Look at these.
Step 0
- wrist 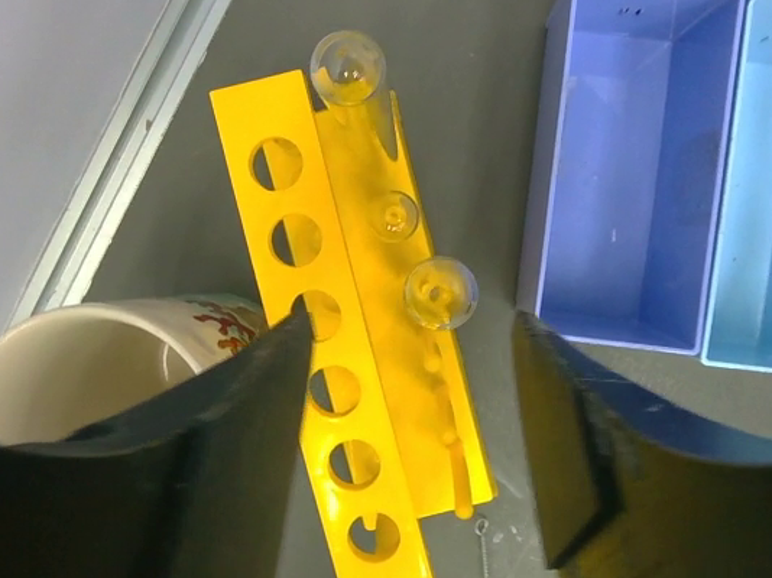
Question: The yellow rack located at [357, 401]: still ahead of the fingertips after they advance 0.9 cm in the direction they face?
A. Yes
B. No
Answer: A

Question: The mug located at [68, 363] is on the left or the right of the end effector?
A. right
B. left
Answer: B

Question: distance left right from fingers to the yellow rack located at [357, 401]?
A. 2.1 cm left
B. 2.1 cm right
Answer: A

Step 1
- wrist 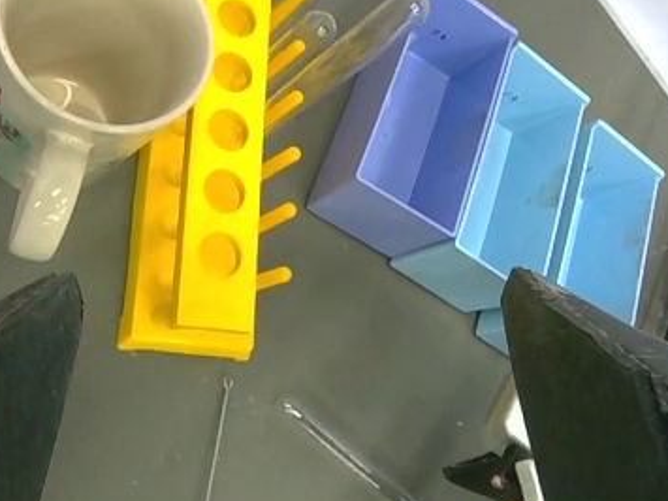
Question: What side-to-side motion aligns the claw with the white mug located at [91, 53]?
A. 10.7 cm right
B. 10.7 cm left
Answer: B

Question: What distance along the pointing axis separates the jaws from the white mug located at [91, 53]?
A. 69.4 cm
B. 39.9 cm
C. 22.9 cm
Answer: C

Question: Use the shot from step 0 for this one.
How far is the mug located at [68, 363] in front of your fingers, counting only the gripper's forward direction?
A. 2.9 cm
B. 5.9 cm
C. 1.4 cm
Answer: A

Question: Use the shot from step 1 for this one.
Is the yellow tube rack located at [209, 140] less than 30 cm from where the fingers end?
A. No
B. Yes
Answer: B

